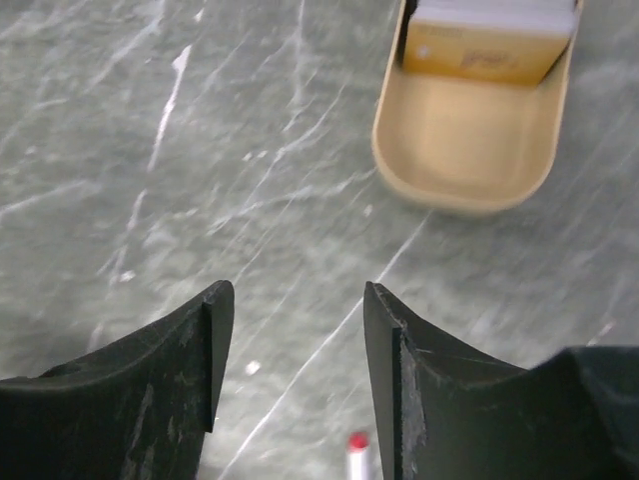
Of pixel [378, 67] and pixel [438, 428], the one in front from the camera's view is pixel [438, 428].
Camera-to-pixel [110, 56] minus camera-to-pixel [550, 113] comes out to eight centimetres.
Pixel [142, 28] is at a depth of thirty-three centimetres.
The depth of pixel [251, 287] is thirty centimetres.
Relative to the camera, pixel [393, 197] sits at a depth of twenty-nine centimetres.
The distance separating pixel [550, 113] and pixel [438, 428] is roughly twenty-four centimetres.
